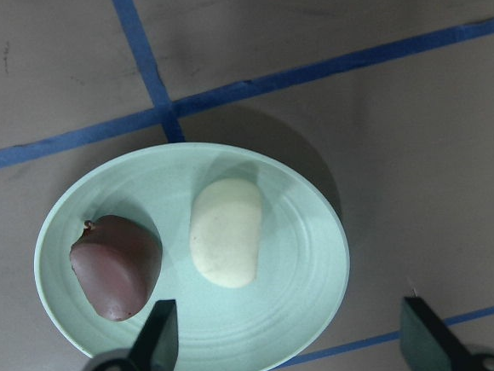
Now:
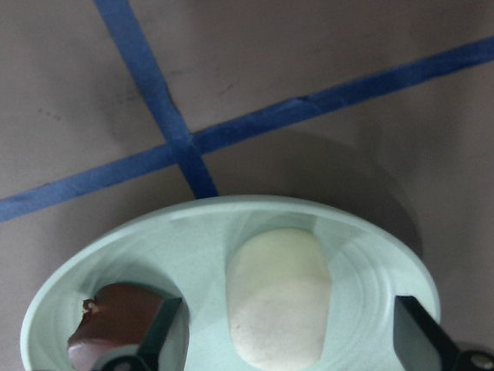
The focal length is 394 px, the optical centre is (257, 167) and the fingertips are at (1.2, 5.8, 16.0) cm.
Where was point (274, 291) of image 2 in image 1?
[221, 210]
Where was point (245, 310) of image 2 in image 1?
[200, 223]
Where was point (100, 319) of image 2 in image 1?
[96, 233]
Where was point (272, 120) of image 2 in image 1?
[226, 96]
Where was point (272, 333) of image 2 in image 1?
[219, 244]
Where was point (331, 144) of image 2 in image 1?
[268, 117]
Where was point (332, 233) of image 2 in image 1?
[271, 185]
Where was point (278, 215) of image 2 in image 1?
[231, 167]
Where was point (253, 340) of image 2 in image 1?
[205, 250]
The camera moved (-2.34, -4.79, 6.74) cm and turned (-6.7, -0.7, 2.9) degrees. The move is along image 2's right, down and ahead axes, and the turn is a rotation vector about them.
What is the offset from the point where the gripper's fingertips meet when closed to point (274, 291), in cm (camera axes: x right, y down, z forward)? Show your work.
In image 1: (221, 210)
Lens distortion: small
Corrected for the turn = (221, 210) rotated by (6.7, 0.7, -2.9) degrees = (227, 165)
Disparity in y = 165 - 291 = -126 px
Pixels from centre = 165 - 167 = -2 px
Depth = (focal length * move down - pixels from centre * move ahead) / disparity = (394 * (-4.79) - (-2) * 6.74) / (-126) = (-1887.26 - (-13.48)) / (-126) = -1873.78 / (-126) = 14.9 cm
Right of the camera = (x - centre x) * depth / focal length = (274 - 257) * 14.9 / 394 = 0.6 cm
Down from the camera = (y - centre y) * depth / focal length = (291 - 167) * 14.9 / 394 = 4.7 cm
From the fingertips = (right, down, depth) - fingertips = (0.6, 4.7, 14.9) - (1.2, 5.8, 16.0) = (-0.6, -1.1, -1.1) cm
Would the fingertips close on that exact spot? maybe
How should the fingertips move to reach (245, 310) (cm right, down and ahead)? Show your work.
In image 1: (200, 223)
Lens distortion: small
Corrected for the turn = (200, 223) rotated by (6.7, 0.7, -2.9) degrees = (207, 179)
Disparity in y = 179 - 310 = -131 px
Pixels from centre = 179 - 167 = 12 px
Depth = (focal length * move down - pixels from centre * move ahead) / disparity = (394 * (-4.79) - 12 * 6.74) / (-131) = (-1887.26 - 80.88) / (-131) = -1968.14 / (-131) = 15.0 cm
Right of the camera = (x - centre x) * depth / focal length = (245 - 257) * 15.0 / 394 = -0.5 cm
Down from the camera = (y - centre y) * depth / focal length = (310 - 167) * 15.0 / 394 = 5.4 cm
From the fingertips = (right, down, depth) - fingertips = (-0.5, 5.4, 15.0) - (1.2, 5.8, 16.0) = (-1.7, -0.4, -1.0) cm
Would the fingertips close on that exact spot? yes
